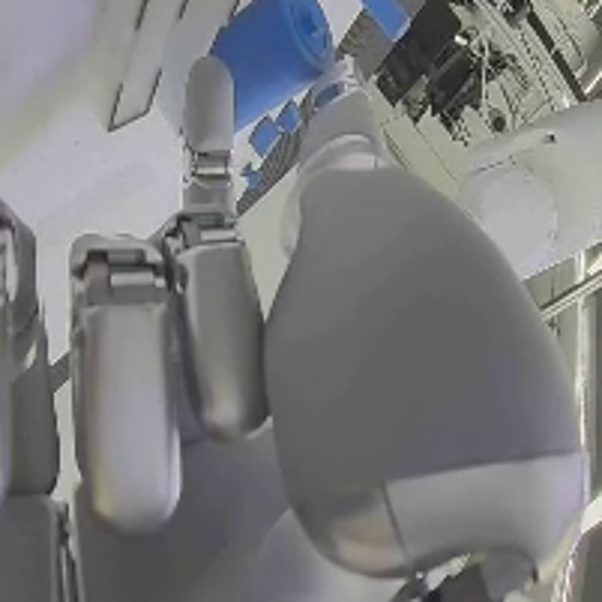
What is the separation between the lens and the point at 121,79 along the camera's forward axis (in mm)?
103

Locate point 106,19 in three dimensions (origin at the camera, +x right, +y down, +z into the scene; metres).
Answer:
(-0.055, -0.061, 0.092)

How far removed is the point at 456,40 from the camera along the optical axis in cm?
154.2

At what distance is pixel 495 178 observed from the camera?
317 mm

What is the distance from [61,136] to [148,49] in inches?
1.64

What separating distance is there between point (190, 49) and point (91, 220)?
0.317 feet

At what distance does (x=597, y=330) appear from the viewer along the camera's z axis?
7.495 feet

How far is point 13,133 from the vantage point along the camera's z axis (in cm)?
9.5

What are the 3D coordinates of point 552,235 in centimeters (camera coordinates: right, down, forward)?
(22.3, -3.7, 31.9)

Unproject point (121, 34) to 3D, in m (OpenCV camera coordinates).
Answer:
(-0.050, -0.057, 0.093)

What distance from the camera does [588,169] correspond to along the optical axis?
0.30 metres

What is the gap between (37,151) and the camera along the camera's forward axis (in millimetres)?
110

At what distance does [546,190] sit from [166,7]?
33.6cm

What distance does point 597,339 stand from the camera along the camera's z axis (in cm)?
226.3

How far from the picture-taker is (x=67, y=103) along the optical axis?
106mm
